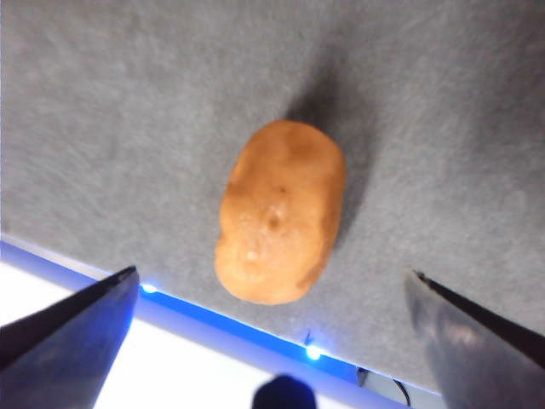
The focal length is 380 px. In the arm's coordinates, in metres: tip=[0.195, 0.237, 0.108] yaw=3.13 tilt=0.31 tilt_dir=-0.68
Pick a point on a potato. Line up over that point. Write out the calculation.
Potato: pixel (281, 214)
Where the gripper would land: (304, 256)
Gap right in the picture ≈ -0.010 m
Gap up in the picture ≈ 0.019 m
Picture right, in the arm's axes = (cos(yaw), sin(yaw)) = (cos(3.13), sin(3.13)) = (-1.000, 0.012)
Picture up, in the arm's axes = (-sin(yaw), cos(yaw)) = (-0.012, -1.000)
Move = gap right × picture right + gap up × picture up = -0.010 × (-1.000, 0.012) + 0.019 × (-0.012, -1.000) = (0.010, -0.019) m
Target = tip + move = (0.195, 0.237) + (0.010, -0.019) = (0.205, 0.218) m
Distance to move = √(0.010² + (-0.019)²) = 0.021 m
Lined up before moving (within 0.02 m)? 0.021 ≥ 0.02, so no
